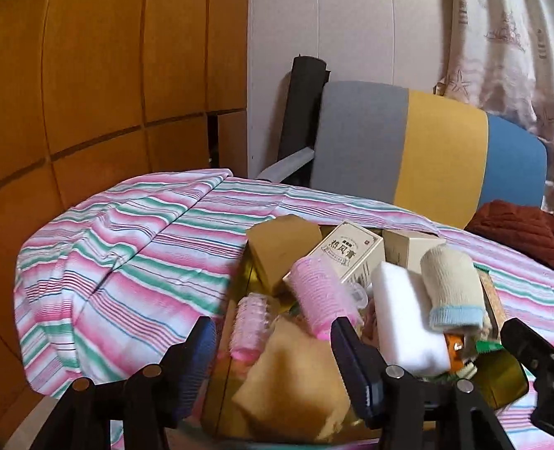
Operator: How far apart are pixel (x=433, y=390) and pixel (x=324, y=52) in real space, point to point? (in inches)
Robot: 56.4 inches
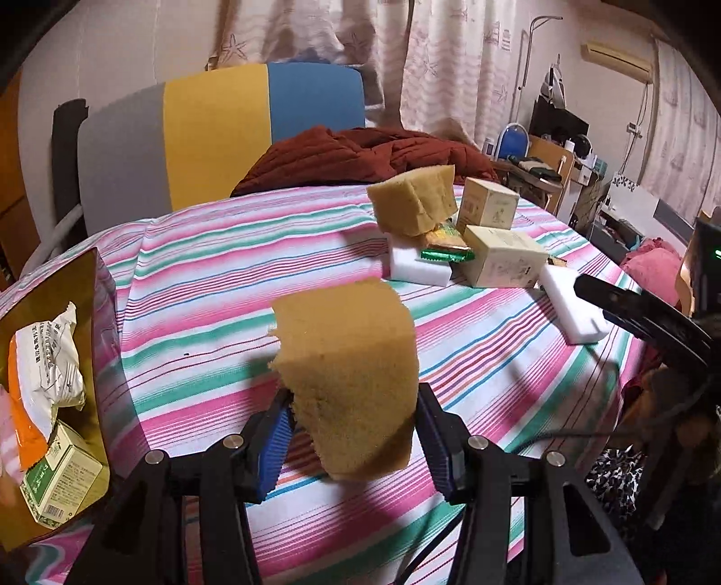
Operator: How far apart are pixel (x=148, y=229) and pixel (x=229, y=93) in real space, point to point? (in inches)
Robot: 27.3 inches
